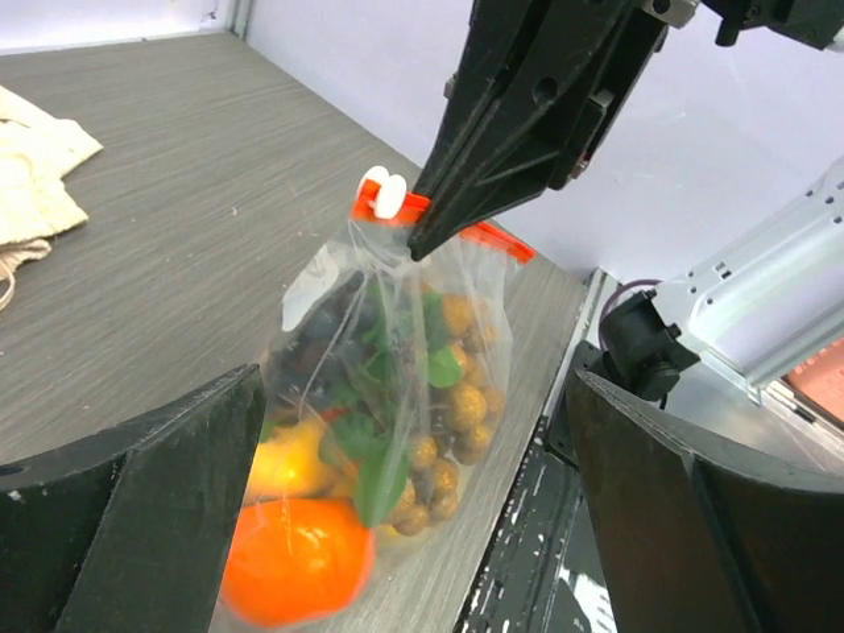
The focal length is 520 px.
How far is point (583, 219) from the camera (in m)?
0.809
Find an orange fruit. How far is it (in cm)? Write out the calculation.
Location: (288, 468)
Edge pixels: (276, 434), (294, 496)
Apparent size = sqrt((294 - 276)^2 + (496 - 434)^2) = 65 px
Actual size ≈ 3.2 cm
Distance from the camera = focal length * actual size / apparent size = 520 * 3.2 / 65 = 25.6 cm
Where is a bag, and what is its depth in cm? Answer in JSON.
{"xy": [350, 520], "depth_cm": 25.6}
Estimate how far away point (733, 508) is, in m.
0.071
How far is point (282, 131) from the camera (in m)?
0.703
